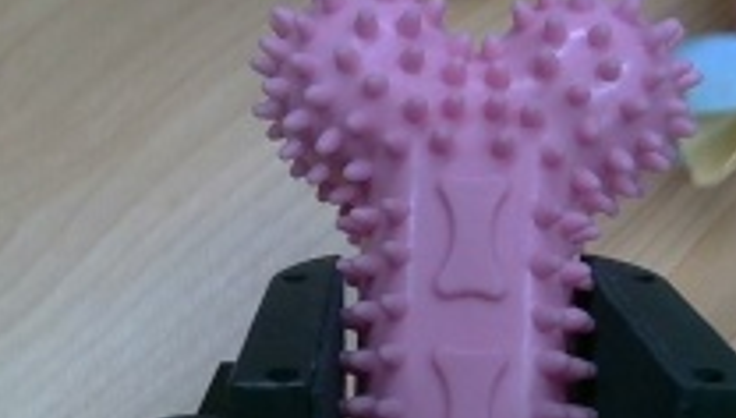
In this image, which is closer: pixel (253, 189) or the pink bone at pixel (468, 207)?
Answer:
The pink bone at pixel (468, 207).
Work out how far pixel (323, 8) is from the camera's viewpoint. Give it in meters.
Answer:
Approximately 0.095 metres.
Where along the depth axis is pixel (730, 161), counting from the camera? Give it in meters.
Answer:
Approximately 0.167 metres.
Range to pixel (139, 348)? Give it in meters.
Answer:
Approximately 0.184 metres.
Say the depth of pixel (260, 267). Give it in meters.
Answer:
Approximately 0.192 metres.
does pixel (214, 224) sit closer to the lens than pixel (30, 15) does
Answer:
Yep.
